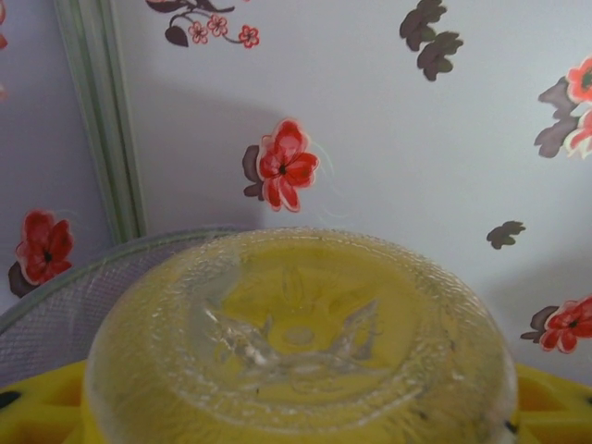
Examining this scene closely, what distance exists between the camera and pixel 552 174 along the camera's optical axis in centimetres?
36.1

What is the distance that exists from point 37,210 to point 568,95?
0.517m

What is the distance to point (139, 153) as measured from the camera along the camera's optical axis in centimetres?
44.9

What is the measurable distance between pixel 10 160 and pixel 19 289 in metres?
0.137

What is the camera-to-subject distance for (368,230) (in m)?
0.447

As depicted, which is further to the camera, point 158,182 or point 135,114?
point 158,182

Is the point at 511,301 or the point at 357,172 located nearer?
the point at 357,172

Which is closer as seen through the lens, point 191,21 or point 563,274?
point 191,21

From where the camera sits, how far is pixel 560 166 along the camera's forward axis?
35.5 cm

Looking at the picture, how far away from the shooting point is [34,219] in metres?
0.367

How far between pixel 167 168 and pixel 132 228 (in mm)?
112

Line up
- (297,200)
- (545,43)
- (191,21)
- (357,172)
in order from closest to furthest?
(545,43) → (191,21) → (357,172) → (297,200)

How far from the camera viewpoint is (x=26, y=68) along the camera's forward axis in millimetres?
316

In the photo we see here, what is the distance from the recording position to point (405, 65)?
33.2 cm

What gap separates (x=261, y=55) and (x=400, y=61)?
0.132 m

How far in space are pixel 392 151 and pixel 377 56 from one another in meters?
0.096

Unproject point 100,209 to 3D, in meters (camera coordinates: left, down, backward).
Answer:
(0.250, -0.016, -0.461)

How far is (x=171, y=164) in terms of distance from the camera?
448 millimetres

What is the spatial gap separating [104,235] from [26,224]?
0.415 ft

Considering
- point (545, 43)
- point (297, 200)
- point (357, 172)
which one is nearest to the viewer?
point (545, 43)

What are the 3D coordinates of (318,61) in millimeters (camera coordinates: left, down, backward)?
(-22, -153, -346)

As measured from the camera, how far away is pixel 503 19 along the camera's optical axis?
297 mm

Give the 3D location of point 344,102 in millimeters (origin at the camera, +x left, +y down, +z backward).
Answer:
(-49, -120, -363)
